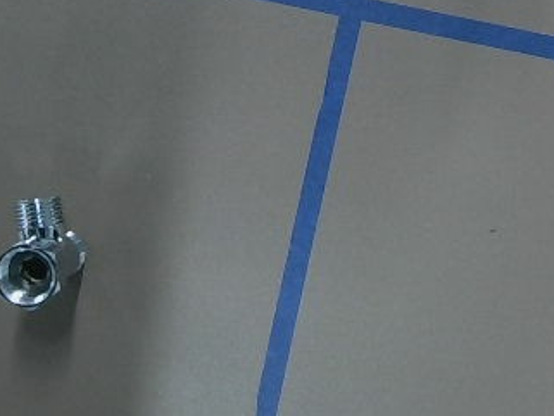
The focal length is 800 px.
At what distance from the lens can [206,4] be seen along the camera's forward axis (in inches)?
13.62

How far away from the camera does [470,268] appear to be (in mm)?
362

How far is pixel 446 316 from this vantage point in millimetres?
363

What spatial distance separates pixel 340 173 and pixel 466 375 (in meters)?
0.107

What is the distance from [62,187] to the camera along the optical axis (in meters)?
0.353

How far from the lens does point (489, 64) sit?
0.352 metres

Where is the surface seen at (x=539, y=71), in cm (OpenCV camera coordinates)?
(11.5, -6.0, 35.3)

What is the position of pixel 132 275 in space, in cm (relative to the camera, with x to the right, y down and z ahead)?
(-6.5, 3.0, 35.7)

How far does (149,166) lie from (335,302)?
103 mm

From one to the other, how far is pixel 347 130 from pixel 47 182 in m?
0.135

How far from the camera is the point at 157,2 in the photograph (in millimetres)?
345

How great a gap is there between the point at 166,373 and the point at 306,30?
0.543 feet

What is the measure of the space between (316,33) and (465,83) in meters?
0.069

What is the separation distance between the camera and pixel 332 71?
0.351 metres

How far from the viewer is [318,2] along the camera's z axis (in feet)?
1.139

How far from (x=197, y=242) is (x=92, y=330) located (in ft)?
0.204

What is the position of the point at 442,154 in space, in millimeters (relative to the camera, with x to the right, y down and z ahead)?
(73, -24, 356)

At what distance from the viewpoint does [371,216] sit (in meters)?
0.358
